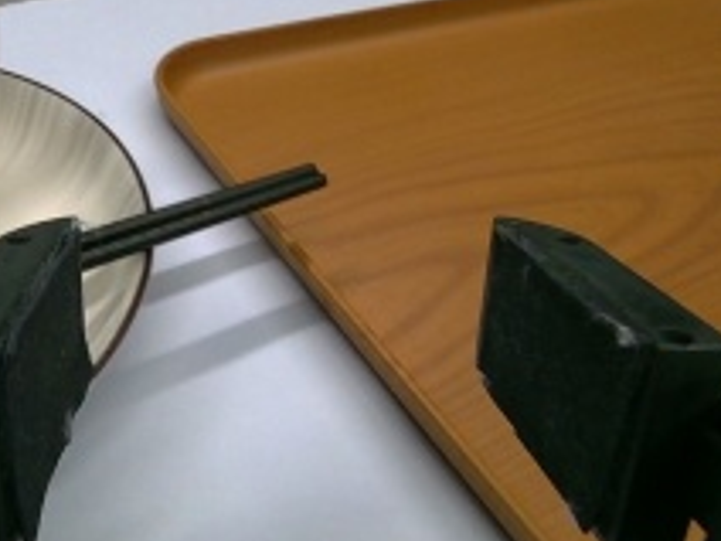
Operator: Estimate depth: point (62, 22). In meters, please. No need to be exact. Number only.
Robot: 0.31
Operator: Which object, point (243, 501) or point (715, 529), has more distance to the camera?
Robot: point (243, 501)
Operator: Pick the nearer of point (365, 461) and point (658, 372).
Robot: point (658, 372)
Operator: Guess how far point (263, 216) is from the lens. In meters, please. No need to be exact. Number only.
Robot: 0.22
